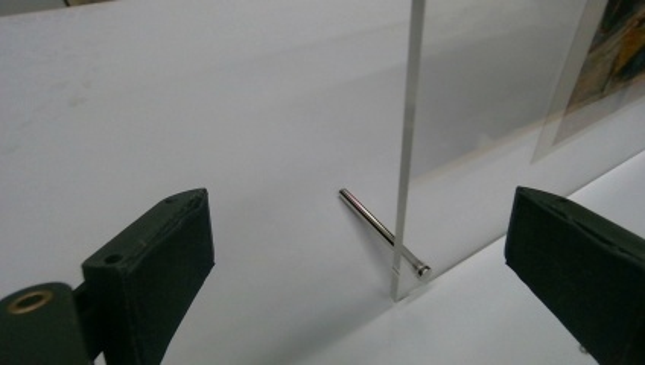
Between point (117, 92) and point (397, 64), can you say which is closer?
point (117, 92)

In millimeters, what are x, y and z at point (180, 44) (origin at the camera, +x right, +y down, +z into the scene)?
(-134, -130, 309)

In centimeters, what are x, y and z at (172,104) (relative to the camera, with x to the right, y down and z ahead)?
(-11.5, -6.0, 25.1)

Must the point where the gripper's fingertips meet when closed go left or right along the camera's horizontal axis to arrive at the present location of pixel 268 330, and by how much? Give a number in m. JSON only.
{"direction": "left", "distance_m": 0.034}

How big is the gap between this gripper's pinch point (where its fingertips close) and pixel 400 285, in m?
0.07

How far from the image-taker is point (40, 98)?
25.1 cm

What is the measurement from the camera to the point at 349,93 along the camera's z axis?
0.878ft

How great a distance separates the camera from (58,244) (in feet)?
0.56

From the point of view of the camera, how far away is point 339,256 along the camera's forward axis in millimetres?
172

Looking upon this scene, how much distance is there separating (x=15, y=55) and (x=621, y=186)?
0.48m

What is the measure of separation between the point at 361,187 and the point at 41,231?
17.9 centimetres

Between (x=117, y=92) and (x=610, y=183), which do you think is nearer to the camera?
(x=610, y=183)

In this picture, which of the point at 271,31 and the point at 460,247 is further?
the point at 271,31

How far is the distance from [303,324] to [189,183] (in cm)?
11.0

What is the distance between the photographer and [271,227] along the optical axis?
18.3 cm

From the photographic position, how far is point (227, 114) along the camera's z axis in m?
0.24

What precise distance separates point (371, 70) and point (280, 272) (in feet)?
0.66

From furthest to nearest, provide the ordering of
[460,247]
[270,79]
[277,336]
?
[270,79] > [460,247] > [277,336]

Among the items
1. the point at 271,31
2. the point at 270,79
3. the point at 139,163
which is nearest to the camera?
the point at 139,163

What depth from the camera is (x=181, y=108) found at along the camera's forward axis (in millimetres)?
248

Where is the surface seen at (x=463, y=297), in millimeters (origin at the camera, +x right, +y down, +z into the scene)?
(68, 55, 159)

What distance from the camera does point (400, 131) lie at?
239 mm

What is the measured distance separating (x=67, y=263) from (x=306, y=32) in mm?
278

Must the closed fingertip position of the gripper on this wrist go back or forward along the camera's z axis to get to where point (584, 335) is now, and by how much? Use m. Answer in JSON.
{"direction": "back", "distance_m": 0.042}

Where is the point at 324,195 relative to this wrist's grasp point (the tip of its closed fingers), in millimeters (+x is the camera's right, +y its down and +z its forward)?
(-8, 0, 85)

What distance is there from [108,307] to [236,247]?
115mm

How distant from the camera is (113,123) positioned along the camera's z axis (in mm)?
235
